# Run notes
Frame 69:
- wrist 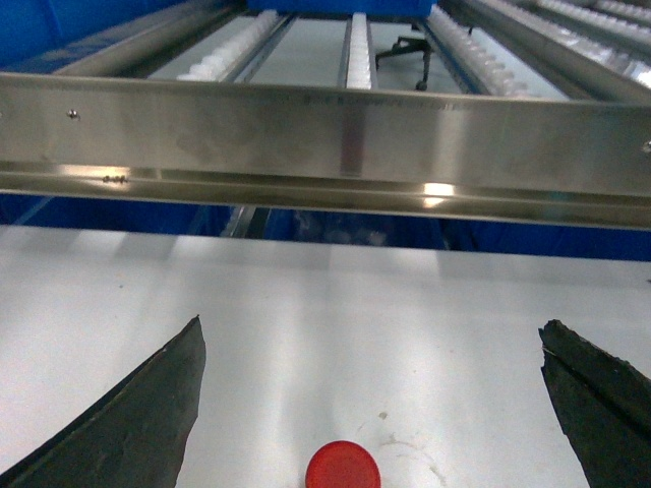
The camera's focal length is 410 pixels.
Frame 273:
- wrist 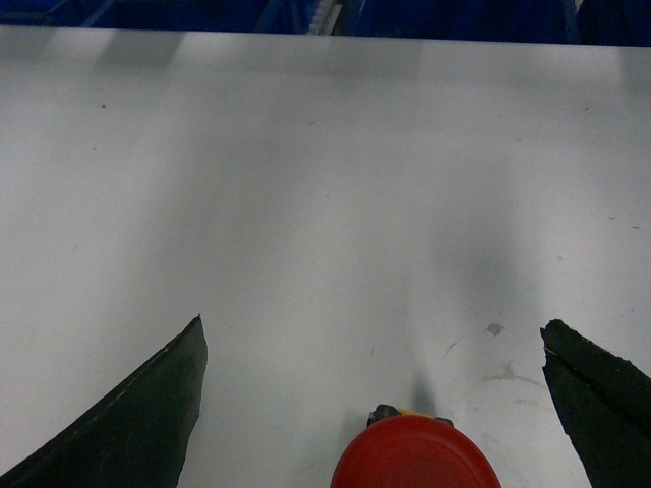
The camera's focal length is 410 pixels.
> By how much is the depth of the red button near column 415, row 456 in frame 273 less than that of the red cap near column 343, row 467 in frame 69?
11.7 cm
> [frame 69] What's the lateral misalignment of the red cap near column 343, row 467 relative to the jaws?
Left 0.4 cm
